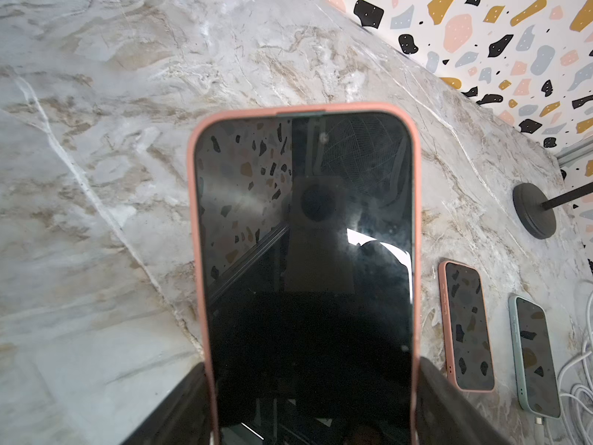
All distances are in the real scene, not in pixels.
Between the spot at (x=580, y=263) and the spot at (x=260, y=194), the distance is 29.5 inches.
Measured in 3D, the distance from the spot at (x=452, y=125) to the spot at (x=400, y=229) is 19.5 inches.
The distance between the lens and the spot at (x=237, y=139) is 3.1 inches.
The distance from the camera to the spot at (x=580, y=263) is 19.3 inches.
